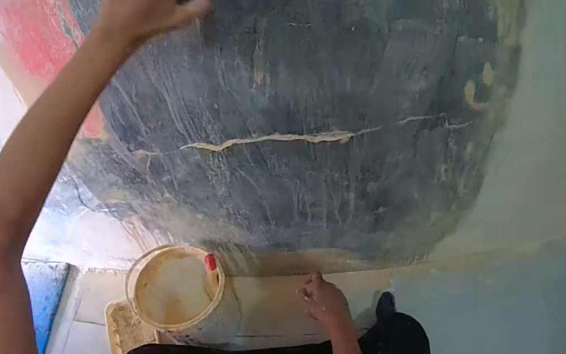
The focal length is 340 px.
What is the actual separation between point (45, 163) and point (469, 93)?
529 mm

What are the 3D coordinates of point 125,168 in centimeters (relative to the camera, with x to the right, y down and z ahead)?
(-27.1, -1.3, 54.8)

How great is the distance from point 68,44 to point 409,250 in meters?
0.747

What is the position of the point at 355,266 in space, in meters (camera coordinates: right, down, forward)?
(0.172, 0.203, 0.760)

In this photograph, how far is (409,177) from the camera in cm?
55.5

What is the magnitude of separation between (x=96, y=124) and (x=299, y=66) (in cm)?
32.1

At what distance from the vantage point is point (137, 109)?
1.500 feet

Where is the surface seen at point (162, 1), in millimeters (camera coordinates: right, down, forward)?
(-113, -178, 297)

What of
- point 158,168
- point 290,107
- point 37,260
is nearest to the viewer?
point 290,107

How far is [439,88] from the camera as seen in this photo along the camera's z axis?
0.432m

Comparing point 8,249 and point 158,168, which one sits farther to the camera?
point 158,168

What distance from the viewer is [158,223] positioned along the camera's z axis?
66.0 cm

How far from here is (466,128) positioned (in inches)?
18.91

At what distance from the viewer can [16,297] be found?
0.183 meters

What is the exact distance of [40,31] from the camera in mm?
349

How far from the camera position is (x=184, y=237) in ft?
2.247

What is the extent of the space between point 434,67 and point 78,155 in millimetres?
583

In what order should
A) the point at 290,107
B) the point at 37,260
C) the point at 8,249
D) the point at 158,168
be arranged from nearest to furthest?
the point at 8,249 → the point at 290,107 → the point at 158,168 → the point at 37,260

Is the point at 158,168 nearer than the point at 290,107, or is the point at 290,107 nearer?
the point at 290,107

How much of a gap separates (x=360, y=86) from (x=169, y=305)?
2.015 ft

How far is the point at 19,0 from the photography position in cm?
31.1

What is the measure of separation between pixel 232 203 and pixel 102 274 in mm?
514

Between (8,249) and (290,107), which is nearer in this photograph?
(8,249)
